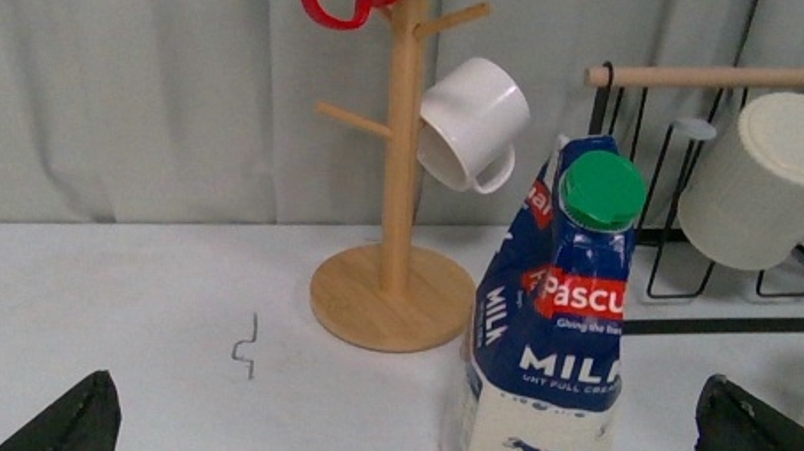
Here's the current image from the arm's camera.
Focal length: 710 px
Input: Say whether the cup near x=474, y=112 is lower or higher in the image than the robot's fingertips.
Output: higher
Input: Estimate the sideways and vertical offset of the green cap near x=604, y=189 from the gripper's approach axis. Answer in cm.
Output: 9.9 right, 5.5 down
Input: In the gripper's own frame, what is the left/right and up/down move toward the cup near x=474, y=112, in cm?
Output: 8.7 right, 9.7 down
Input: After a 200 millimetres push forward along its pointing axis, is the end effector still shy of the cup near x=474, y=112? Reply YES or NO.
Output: YES
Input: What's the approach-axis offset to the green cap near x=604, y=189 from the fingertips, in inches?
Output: 6.7
